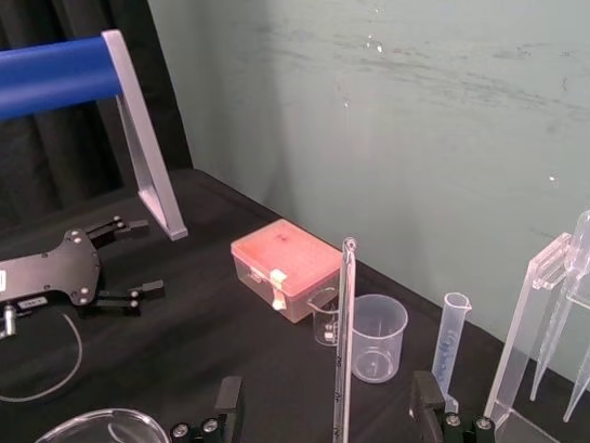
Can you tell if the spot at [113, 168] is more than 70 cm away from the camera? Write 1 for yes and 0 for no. 1
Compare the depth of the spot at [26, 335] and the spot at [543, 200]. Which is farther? the spot at [543, 200]
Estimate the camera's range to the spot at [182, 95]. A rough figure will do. approximately 143 cm
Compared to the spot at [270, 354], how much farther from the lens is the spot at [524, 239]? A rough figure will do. approximately 22 cm
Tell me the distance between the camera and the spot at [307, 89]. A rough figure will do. approximately 92 cm
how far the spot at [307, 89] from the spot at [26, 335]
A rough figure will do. approximately 69 cm
